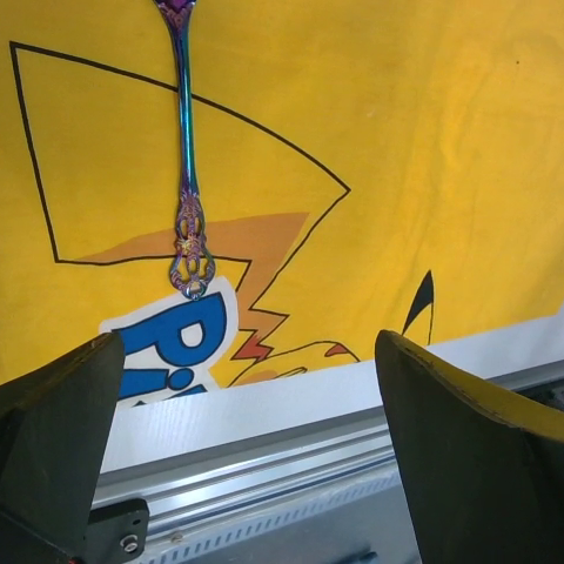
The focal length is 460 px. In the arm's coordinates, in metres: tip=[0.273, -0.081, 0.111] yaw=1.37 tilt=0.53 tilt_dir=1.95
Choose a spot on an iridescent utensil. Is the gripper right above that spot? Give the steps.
Iridescent utensil: at (195, 259)
Spot straight below the gripper: (163, 224)
Offset right in the image ≈ 0.015 m
Offset up in the image ≈ -0.024 m
Image right, in the arm's axes = (cos(yaw), sin(yaw)) = (cos(1.37), sin(1.37)) = (0.199, 0.980)
Image up, in the arm's axes = (-sin(yaw), cos(yaw)) = (-0.980, 0.199)
Move = offset right * image right + offset up * image up = 0.015 * (0.199, 0.980) + (-0.024) * (-0.980, 0.199) = (0.027, 0.010) m
New position = tip + move = (0.273, -0.081) + (0.027, 0.010) = (0.300, -0.071) m
Length of the move = sqrt(0.027^2 + 0.010^2) = 0.029 m
Lined up (within 0.02 m)? 0.029 >= 0.02, so no
